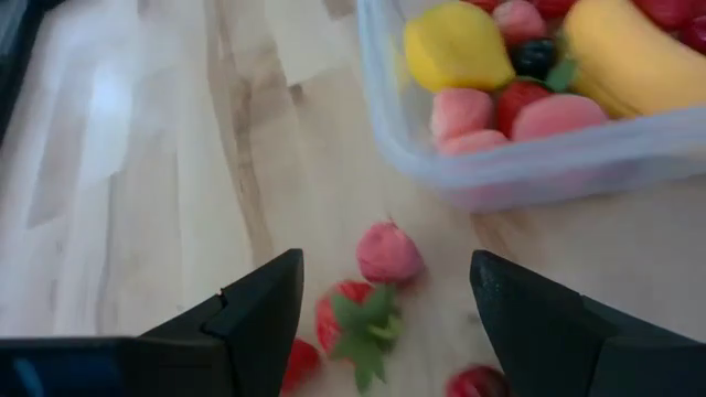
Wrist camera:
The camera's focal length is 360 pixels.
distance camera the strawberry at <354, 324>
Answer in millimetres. 135 millimetres
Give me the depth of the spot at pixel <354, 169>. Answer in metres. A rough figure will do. 0.20 metres
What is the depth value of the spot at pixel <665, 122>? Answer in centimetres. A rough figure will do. 10 centimetres
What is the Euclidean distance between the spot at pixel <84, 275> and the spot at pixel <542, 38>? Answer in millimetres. 296 millimetres
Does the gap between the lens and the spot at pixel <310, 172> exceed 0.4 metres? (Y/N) N
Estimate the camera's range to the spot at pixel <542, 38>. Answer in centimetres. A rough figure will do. 17 centimetres
